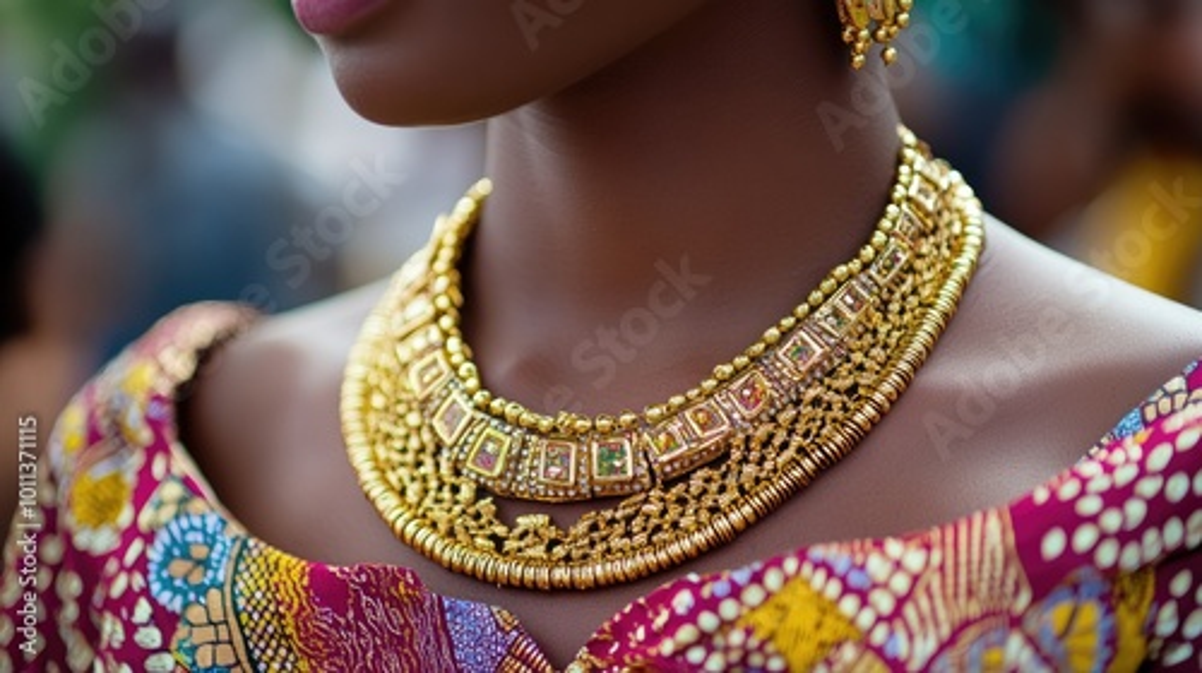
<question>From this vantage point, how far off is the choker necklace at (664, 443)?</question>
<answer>81 cm</answer>
